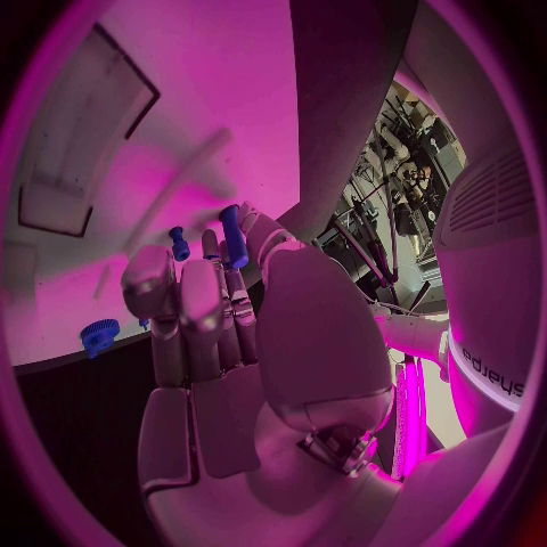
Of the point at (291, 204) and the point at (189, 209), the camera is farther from the point at (291, 204).
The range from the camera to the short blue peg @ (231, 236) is 12 cm.
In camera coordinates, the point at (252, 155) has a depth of 10 cm.
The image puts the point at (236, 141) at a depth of 9 cm.
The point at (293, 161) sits 14 cm from the camera.
